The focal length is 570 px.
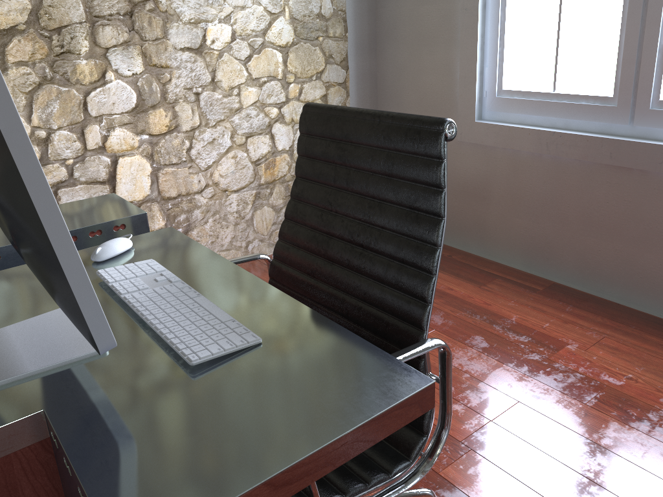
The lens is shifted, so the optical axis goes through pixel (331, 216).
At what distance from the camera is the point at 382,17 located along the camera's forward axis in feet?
10.6

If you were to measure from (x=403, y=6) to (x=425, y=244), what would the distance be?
2369 millimetres

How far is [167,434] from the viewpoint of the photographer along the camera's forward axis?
2.26 ft

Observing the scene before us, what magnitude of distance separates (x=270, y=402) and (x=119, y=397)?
205 mm

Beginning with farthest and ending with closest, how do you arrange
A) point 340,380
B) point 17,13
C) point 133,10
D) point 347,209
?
point 133,10 > point 17,13 > point 347,209 > point 340,380

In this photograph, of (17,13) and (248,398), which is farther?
(17,13)

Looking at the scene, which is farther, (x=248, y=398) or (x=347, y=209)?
(x=347, y=209)

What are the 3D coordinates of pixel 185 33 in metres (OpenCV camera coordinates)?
(-0.66, -0.83, 2.59)

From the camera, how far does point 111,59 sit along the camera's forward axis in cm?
241

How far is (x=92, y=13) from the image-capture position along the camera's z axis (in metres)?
2.34

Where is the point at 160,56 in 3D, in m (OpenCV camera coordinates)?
(-0.76, -0.71, 2.54)

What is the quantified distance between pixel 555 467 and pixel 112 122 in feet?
6.93

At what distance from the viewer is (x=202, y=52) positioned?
2.66m

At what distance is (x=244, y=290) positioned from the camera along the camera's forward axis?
105 cm

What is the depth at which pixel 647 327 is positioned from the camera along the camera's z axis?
88.5 inches

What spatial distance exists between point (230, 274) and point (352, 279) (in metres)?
0.25

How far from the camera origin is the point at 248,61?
111 inches

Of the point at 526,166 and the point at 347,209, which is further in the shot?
the point at 526,166

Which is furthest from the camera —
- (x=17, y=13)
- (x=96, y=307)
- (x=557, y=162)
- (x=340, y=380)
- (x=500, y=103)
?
(x=500, y=103)

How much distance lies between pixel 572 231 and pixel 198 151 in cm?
178

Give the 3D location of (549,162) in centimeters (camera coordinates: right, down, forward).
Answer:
(100, -25, 262)

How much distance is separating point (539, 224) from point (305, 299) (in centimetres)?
179

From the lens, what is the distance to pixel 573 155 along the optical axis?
8.23ft
